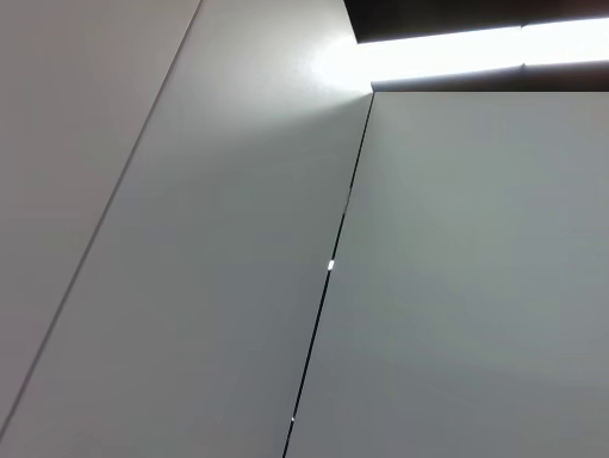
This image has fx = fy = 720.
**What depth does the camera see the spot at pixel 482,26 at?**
About 117.5 inches.

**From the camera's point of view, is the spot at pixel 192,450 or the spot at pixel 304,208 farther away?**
The farther one is the spot at pixel 304,208.

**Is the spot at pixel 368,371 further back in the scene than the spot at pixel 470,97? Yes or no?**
No.

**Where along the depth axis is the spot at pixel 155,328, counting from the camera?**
22.5 inches from the camera.

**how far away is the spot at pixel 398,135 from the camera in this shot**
About 40.3 inches.

